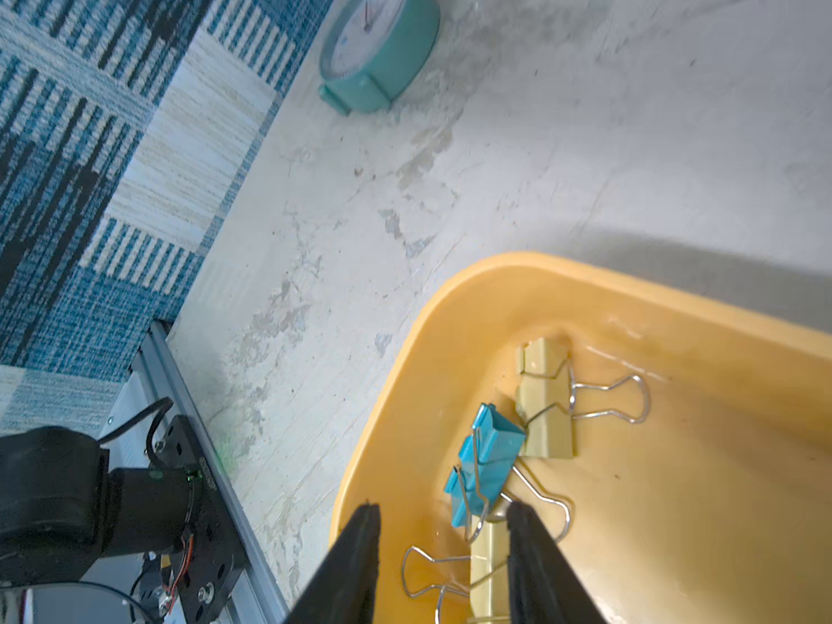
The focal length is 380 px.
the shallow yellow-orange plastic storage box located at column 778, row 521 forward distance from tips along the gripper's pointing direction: 0.027 meters
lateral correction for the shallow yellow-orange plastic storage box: Right
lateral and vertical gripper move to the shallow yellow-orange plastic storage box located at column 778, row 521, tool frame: Right by 0.119 meters and down by 0.033 meters
